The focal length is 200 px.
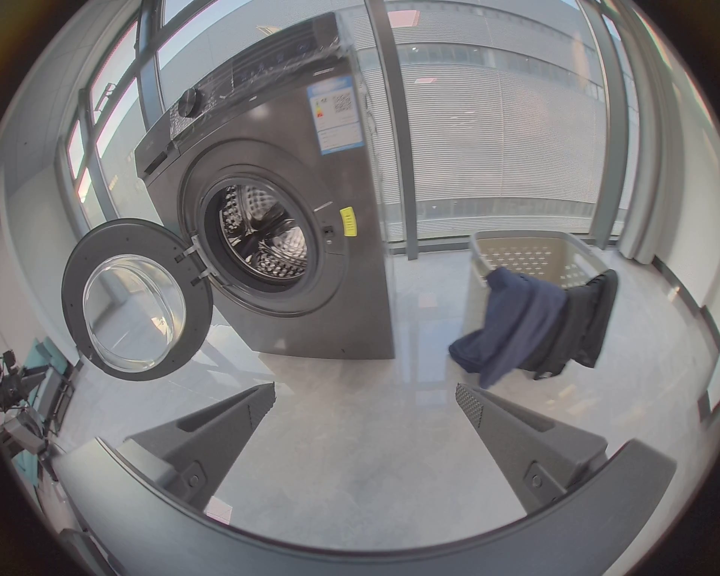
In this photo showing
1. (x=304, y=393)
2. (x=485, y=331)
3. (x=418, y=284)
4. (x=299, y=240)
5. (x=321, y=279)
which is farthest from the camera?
(x=418, y=284)

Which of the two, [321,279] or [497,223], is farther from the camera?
[497,223]

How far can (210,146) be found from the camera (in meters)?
0.261

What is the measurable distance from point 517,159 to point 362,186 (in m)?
1.141

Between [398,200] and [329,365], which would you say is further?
[398,200]

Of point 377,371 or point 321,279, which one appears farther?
point 377,371

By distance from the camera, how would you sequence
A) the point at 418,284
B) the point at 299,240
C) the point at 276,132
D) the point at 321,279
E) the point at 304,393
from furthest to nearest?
the point at 418,284 → the point at 299,240 → the point at 304,393 → the point at 321,279 → the point at 276,132

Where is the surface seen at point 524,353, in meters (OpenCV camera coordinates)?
(0.400, 0.162, 0.370)

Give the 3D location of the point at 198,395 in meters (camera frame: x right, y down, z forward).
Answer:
(-0.685, 0.459, 0.603)

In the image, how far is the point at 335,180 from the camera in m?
0.295

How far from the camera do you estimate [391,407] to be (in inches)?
19.97

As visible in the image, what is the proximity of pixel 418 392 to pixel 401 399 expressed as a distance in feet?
0.182

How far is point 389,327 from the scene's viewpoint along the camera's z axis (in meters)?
0.510

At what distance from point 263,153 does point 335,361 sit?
642 mm

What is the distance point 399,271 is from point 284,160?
83.0 centimetres

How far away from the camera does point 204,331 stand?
0.481 meters

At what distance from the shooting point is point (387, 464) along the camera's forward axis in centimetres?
38.5

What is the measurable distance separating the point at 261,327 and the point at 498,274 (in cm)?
68.1

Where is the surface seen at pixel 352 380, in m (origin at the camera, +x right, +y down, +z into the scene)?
(-0.025, 0.307, 0.602)

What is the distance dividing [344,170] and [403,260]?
0.871 meters

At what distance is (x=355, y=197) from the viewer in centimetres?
30.9

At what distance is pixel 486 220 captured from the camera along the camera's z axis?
3.399ft

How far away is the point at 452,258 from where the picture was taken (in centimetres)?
103.8
